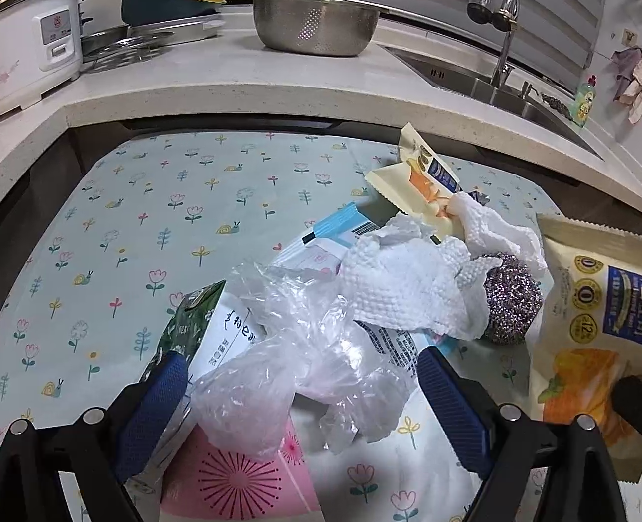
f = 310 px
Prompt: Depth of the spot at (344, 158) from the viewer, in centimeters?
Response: 34.6cm

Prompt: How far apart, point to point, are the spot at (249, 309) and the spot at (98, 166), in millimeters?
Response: 333mm

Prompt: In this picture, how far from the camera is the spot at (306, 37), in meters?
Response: 0.422m

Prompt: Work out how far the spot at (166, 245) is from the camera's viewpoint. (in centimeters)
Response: 23.1cm

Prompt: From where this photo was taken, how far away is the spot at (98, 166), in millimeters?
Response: 302mm

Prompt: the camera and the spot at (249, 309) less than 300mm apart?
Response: yes

